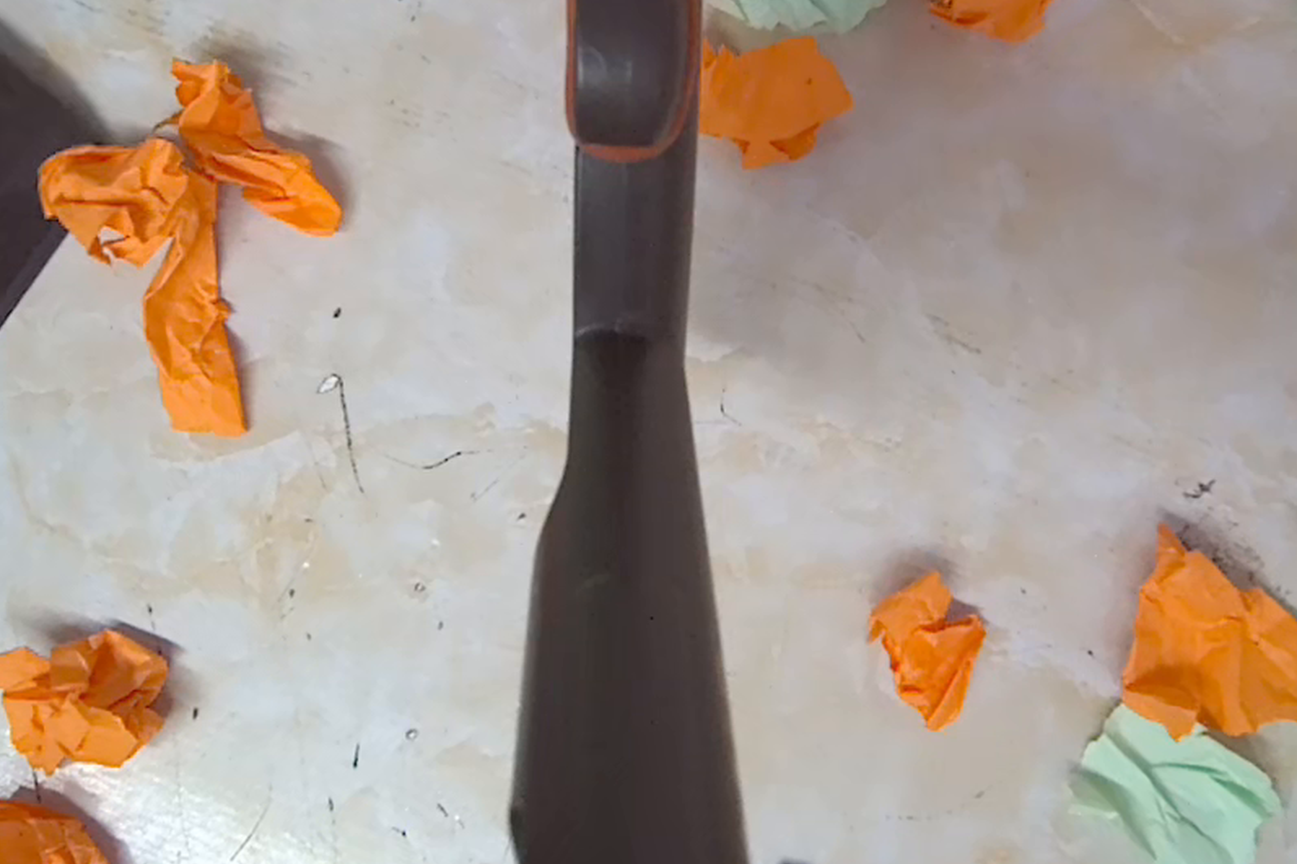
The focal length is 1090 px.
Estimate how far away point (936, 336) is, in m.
0.337
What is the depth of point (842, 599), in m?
0.325
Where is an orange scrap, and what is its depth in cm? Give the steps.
Position in the image: (1221, 650)
Opposite edges: (1165, 727), (1256, 590)
Size in pixels = √((1256 − 1165)² + (727 − 590)²) = 164 px
Actual size ≈ 4.5 cm
Distance from the camera = focal length × actual size / size in pixels = 1090 × 4.5 / 164 = 29.9 cm
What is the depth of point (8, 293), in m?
0.348
